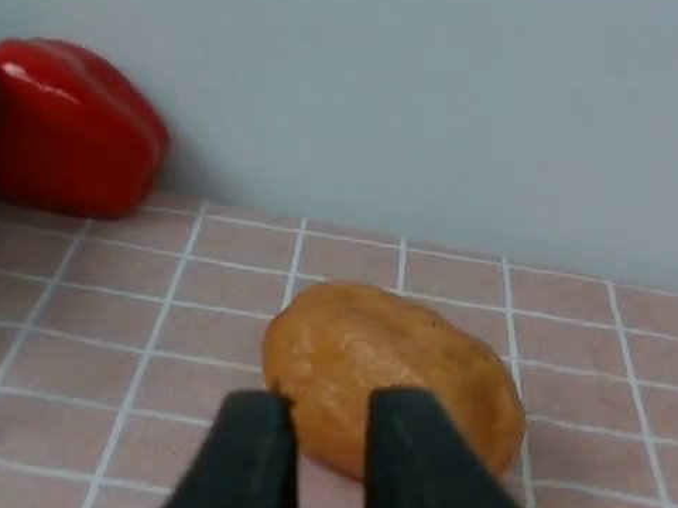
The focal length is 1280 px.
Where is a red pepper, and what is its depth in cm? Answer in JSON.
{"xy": [62, 127], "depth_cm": 55.9}
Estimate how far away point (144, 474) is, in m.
0.422
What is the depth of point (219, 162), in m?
0.613
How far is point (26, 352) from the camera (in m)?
0.480
